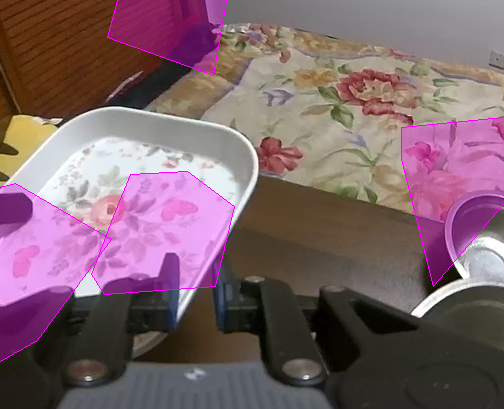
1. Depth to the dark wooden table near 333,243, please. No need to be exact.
35 cm.
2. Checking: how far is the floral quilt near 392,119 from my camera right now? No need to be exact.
94 cm.
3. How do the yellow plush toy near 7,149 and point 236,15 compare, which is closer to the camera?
The yellow plush toy near 7,149.
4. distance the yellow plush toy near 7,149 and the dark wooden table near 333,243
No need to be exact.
67 cm.
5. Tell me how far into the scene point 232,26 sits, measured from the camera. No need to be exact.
130 cm.
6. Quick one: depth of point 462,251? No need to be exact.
32 cm.
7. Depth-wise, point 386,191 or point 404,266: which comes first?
Point 404,266.
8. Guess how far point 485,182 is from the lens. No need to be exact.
76 cm.
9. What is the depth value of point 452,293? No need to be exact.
24 cm.
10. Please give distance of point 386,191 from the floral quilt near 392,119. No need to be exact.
28 cm.
